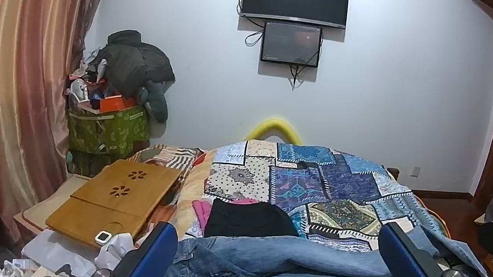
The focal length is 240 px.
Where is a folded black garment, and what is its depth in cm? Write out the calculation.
Pixel: (249, 223)
Edge pixels: (198, 217), (289, 217)
Size in pixels = 289 - 198 = 91 px
Actual size ≈ 25.0 cm
Depth = focal length * actual size / size in pixels = 240 * 25.0 / 91 = 65.9 cm
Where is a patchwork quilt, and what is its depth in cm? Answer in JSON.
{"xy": [315, 181], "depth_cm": 90.9}
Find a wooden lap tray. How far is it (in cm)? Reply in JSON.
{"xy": [116, 196], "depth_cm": 67.8}
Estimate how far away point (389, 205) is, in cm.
75.1
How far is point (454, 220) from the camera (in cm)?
163.0
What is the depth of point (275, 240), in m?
0.46
